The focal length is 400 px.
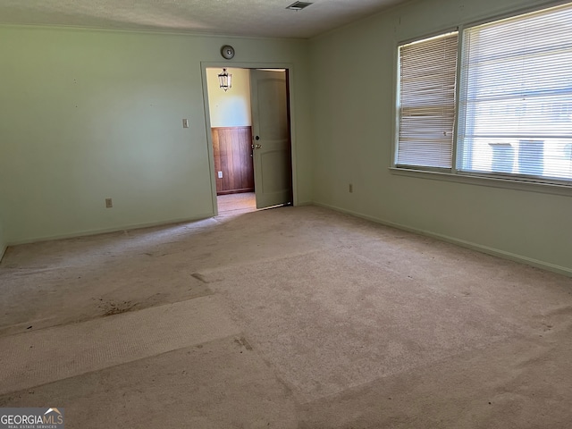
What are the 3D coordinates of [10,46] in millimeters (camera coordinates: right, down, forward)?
(-3028, -1840, 4426)

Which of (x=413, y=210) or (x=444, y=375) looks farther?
(x=413, y=210)

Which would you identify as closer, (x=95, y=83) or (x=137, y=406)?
(x=137, y=406)

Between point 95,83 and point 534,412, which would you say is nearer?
point 534,412

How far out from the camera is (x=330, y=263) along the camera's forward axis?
3.71 meters

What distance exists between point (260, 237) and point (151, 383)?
2.73 metres

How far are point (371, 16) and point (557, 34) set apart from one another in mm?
2192

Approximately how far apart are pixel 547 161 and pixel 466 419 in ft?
7.99

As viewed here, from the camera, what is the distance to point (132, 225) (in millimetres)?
5312

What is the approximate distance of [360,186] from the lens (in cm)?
539

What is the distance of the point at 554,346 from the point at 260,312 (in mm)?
1754

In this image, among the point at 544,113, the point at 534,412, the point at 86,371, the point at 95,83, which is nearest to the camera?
the point at 534,412

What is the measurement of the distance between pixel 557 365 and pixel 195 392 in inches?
72.6

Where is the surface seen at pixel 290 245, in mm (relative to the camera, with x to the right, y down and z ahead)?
(43, 330, 4312)

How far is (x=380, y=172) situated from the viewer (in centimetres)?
502

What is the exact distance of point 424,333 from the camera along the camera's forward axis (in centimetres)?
243

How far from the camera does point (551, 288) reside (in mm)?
3006

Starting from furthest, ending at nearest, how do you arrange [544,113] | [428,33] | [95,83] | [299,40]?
1. [299,40]
2. [95,83]
3. [428,33]
4. [544,113]

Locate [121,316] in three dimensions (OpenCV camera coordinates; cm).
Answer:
(-113, 71, 279)

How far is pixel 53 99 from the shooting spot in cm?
470

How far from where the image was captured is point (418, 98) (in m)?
4.38

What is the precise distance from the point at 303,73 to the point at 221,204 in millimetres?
2491

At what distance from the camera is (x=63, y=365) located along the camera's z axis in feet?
7.34
